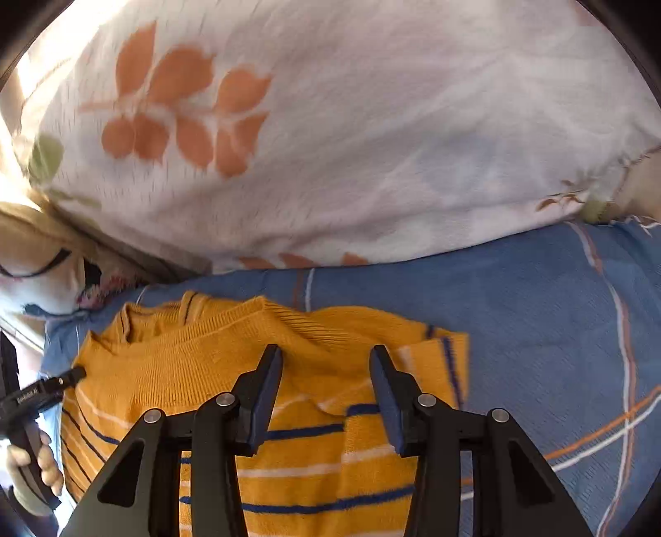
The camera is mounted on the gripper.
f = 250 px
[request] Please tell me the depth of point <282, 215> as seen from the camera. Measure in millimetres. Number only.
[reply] 117
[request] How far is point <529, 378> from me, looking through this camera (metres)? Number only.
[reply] 0.091
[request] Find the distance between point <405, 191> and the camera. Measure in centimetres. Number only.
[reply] 9.7
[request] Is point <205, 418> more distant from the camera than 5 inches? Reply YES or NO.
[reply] NO
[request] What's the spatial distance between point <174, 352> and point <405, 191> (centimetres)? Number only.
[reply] 15.9
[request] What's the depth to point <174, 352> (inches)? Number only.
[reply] 5.4
